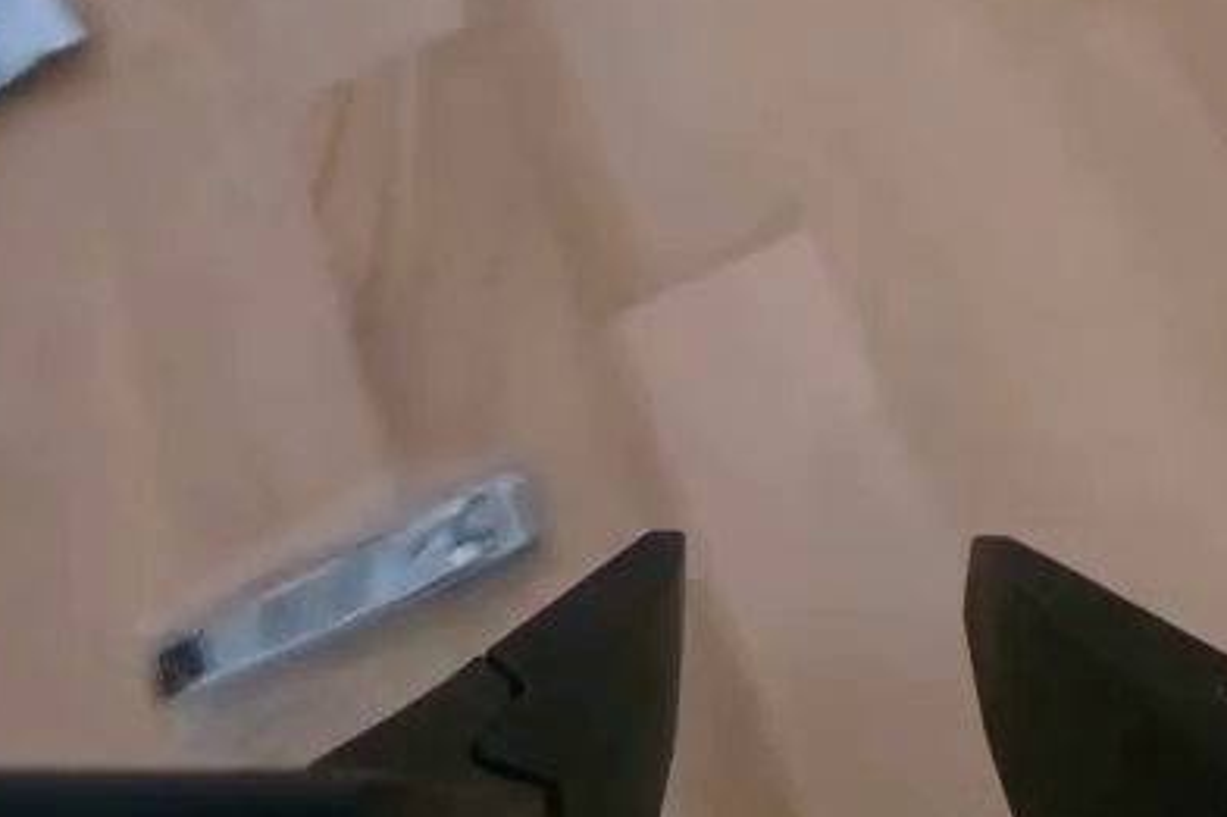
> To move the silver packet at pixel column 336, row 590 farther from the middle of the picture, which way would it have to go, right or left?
left
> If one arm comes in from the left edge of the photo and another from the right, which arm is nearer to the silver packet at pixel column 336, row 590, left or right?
left
